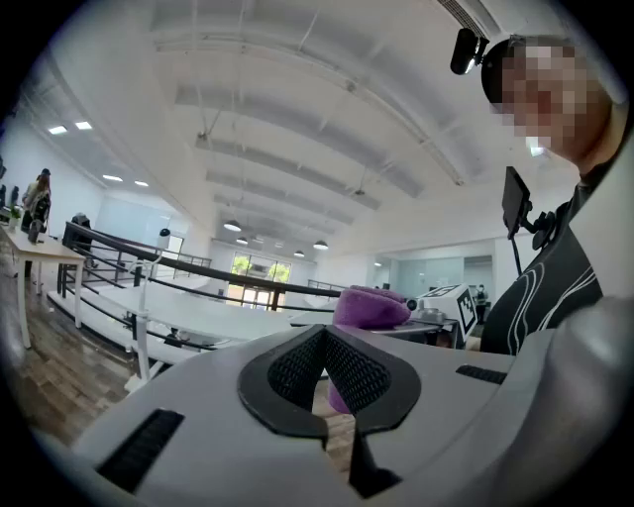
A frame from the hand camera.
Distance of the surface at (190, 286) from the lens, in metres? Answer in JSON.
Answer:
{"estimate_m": 4.86}
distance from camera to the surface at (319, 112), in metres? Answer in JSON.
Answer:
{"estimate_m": 2.08}
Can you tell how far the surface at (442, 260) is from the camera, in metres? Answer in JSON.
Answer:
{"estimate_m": 4.27}
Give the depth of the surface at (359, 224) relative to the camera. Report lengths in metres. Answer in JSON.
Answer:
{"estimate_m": 5.90}
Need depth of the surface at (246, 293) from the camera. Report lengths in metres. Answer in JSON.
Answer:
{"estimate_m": 8.20}
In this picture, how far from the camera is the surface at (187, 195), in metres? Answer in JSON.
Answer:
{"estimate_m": 3.56}
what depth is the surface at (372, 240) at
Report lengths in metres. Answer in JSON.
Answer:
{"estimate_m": 5.08}
